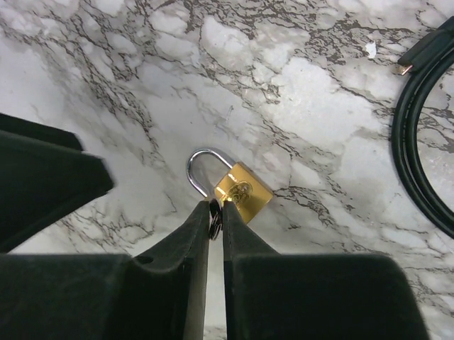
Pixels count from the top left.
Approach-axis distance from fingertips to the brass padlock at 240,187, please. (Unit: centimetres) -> That'd be 2 centimetres.
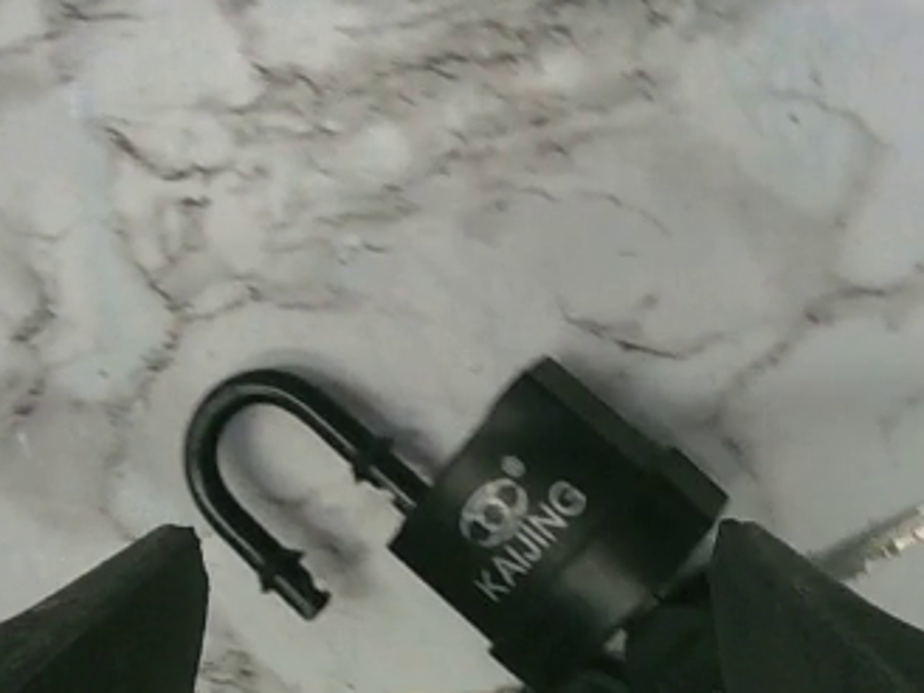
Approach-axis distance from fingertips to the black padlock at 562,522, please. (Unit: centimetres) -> That'd be 4 centimetres.
